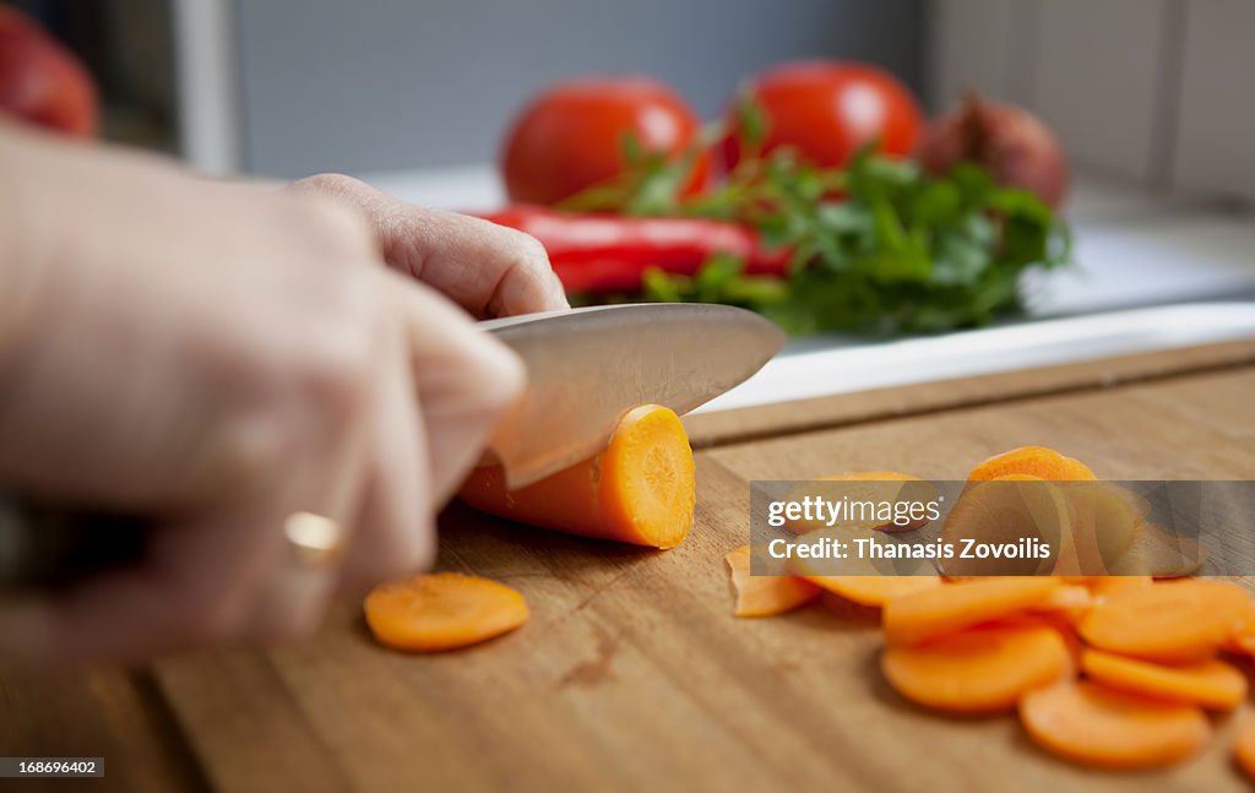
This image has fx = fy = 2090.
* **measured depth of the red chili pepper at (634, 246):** 73.2 centimeters.
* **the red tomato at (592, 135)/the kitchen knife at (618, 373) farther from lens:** The red tomato.
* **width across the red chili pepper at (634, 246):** 2.6 centimeters.
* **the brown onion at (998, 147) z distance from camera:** 75.4 centimeters.
